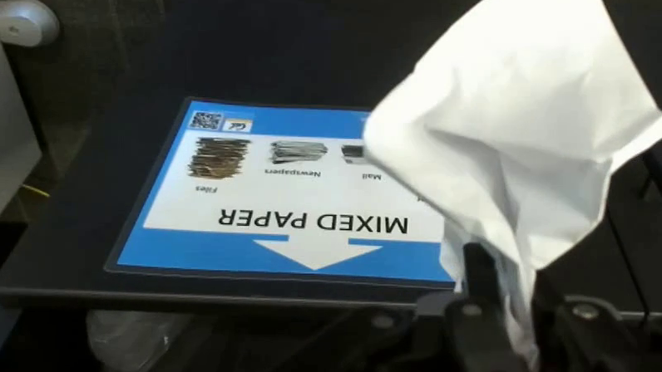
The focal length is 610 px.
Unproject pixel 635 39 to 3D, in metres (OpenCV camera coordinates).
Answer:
(0.377, -0.182, 0.729)

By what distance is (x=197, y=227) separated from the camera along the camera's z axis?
47.3cm

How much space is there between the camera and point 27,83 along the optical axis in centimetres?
115.2

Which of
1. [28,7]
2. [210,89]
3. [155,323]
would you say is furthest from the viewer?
[28,7]

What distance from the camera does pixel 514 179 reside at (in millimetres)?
144

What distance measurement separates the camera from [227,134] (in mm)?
565

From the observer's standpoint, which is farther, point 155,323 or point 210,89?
point 210,89

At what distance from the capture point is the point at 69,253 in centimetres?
45.5

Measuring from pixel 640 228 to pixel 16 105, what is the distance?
1072mm

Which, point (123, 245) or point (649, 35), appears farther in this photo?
point (649, 35)

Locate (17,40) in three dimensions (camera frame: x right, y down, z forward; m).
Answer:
(-0.509, -0.238, 1.056)

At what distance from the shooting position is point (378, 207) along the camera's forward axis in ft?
1.608

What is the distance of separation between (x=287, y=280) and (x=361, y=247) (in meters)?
0.062

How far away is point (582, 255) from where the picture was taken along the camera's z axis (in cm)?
45.2

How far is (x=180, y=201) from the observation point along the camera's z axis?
49.6 centimetres

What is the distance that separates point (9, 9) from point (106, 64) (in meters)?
0.158

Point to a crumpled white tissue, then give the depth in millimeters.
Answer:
(526, 114), 143 millimeters

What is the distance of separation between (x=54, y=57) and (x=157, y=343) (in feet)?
2.491
